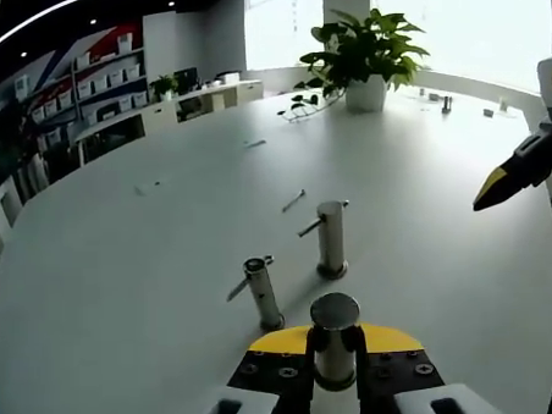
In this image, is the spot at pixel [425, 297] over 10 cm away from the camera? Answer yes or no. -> Yes
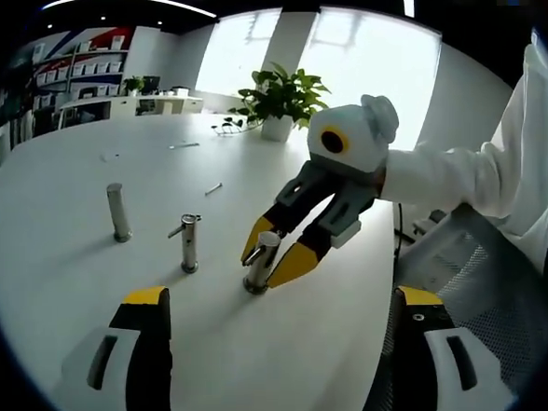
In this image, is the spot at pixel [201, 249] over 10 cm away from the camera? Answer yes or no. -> Yes
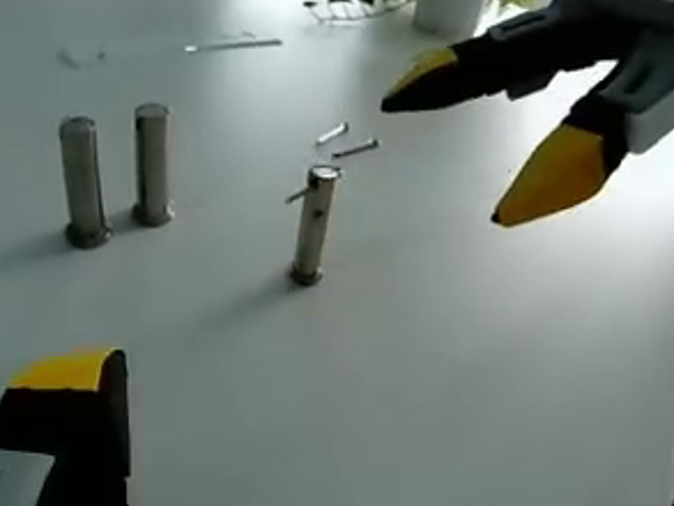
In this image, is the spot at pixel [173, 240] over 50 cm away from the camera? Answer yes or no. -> No
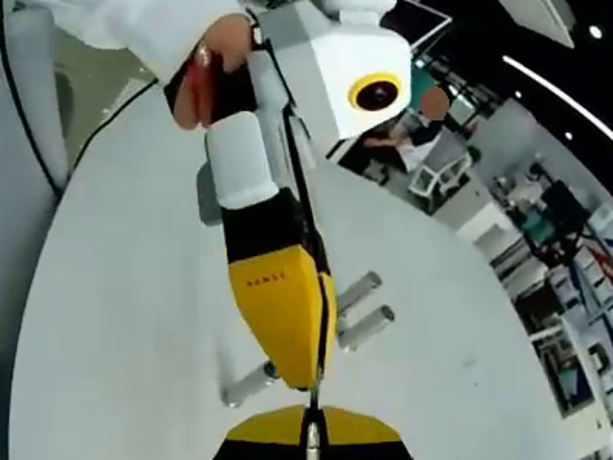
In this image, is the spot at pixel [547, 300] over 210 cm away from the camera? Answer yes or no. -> Yes
